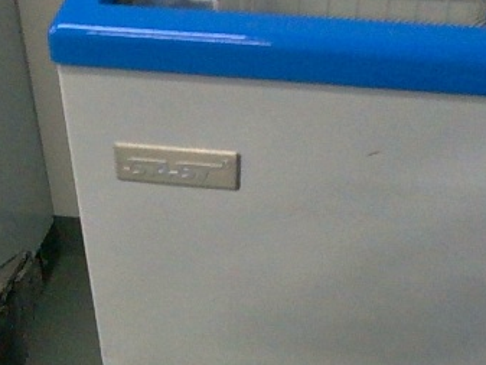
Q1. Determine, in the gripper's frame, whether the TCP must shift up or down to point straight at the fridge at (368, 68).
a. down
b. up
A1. a. down

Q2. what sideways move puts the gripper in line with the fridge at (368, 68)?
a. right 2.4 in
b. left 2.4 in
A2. a. right 2.4 in

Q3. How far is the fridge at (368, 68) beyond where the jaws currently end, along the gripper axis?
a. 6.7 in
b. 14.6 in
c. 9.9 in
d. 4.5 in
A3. a. 6.7 in

